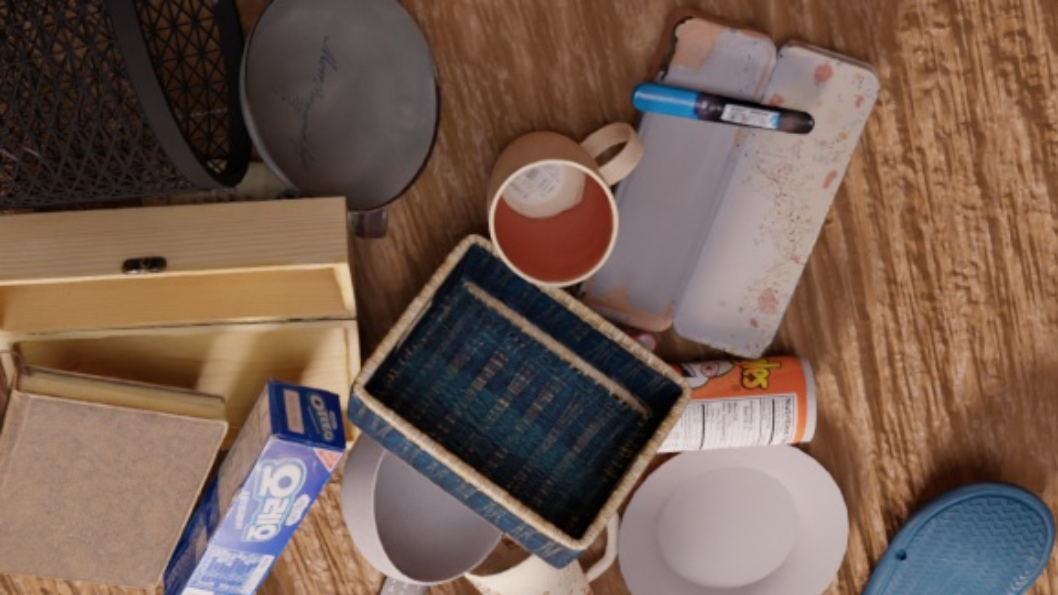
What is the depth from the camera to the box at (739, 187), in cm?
113.9
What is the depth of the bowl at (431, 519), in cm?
120.5
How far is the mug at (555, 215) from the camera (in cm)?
109.9
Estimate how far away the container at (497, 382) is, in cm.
112.0
